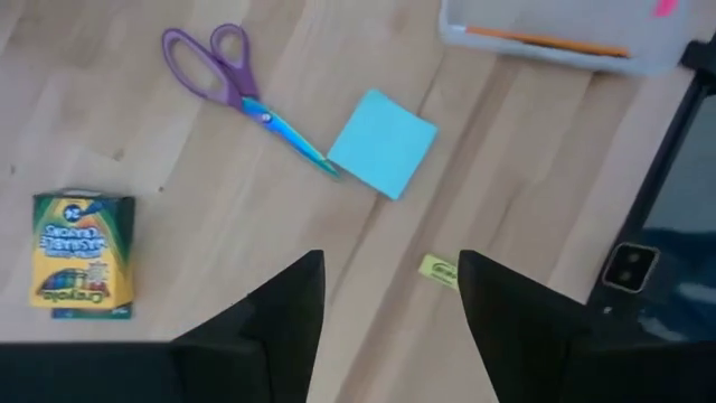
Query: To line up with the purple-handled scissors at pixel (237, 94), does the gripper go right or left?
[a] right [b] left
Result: [b] left
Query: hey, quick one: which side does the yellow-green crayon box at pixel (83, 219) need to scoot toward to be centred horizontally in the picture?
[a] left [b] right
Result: [b] right
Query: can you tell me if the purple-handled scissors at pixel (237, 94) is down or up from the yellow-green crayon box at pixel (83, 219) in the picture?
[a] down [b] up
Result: [b] up
